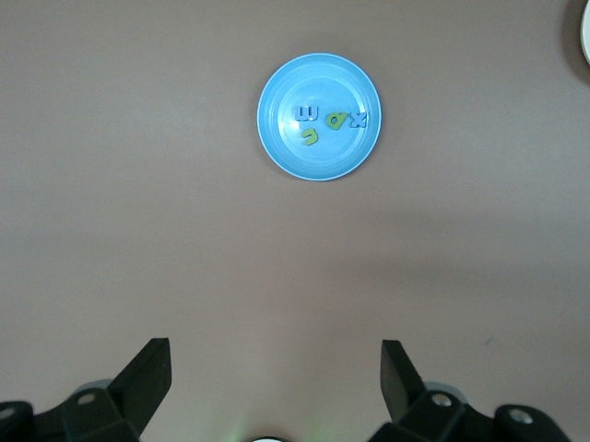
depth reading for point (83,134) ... 61.5 cm
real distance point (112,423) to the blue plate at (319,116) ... 55.6 cm
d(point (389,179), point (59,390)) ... 75.5 cm
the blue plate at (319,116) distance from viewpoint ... 58.9 cm
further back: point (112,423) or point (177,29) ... Point (177,29)
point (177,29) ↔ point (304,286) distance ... 48.4 cm
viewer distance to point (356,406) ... 68.2 cm
